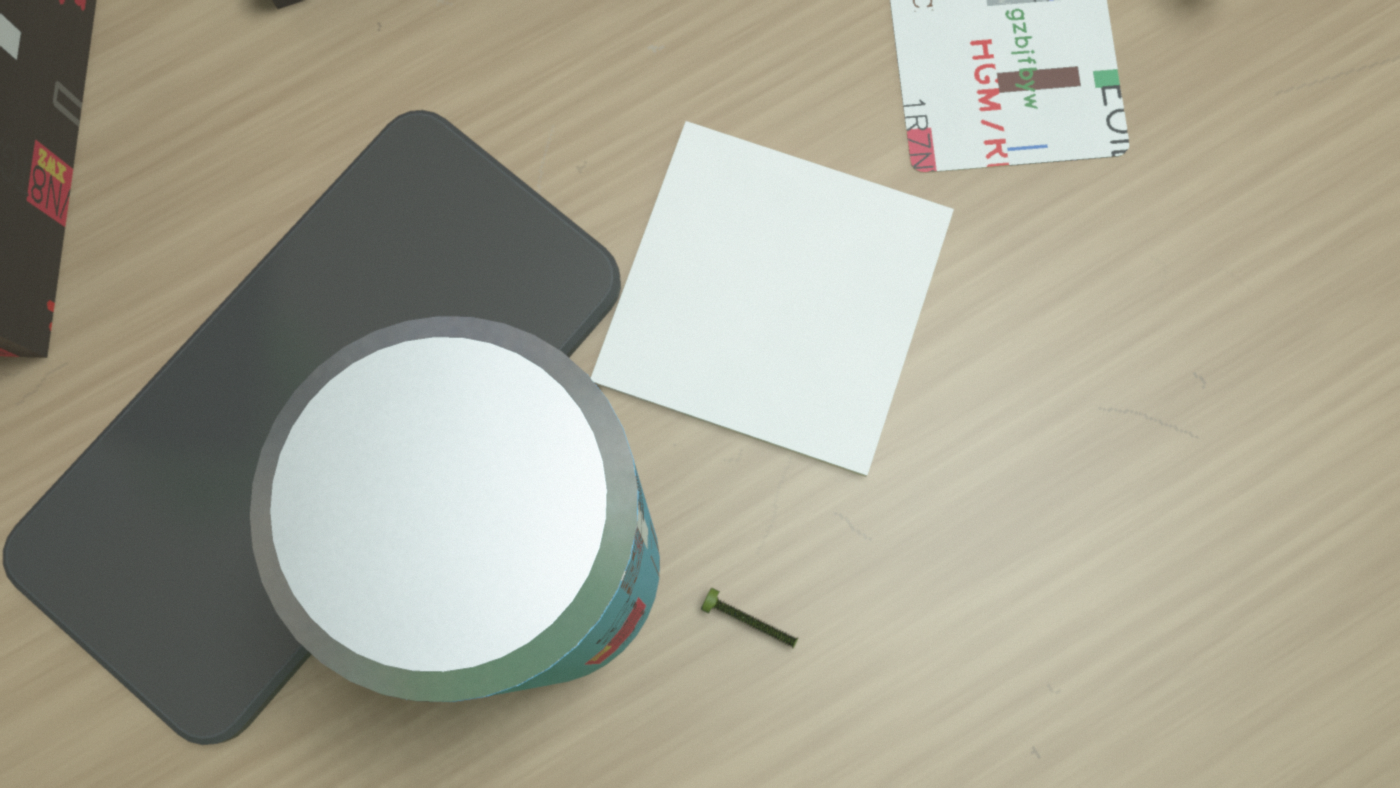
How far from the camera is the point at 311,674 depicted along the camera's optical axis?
30.9 centimetres

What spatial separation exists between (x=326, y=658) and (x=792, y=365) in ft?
0.53

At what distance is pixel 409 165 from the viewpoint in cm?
32.4

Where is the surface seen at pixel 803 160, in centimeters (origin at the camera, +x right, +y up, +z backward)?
(2.5, 5.7, -33.0)

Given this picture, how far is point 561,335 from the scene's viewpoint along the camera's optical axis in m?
0.32

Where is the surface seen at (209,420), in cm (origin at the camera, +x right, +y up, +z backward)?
(-11.2, -0.6, -31.2)

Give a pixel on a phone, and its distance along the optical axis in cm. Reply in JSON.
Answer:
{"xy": [208, 413], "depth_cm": 31.2}

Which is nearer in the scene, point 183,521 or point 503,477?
point 503,477

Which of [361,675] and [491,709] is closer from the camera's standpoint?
[361,675]

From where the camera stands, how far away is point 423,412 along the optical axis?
0.18 meters

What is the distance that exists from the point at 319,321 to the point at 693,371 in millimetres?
88

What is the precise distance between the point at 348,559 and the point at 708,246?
16.3 centimetres

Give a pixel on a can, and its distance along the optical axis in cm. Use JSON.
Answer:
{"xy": [453, 515], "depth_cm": 18.2}

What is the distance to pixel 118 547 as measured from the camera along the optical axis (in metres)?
0.31

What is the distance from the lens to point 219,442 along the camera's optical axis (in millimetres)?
311

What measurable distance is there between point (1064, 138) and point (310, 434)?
217 millimetres

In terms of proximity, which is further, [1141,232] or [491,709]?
[1141,232]

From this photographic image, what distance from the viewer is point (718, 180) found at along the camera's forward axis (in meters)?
0.33

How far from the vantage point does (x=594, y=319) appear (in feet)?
1.04
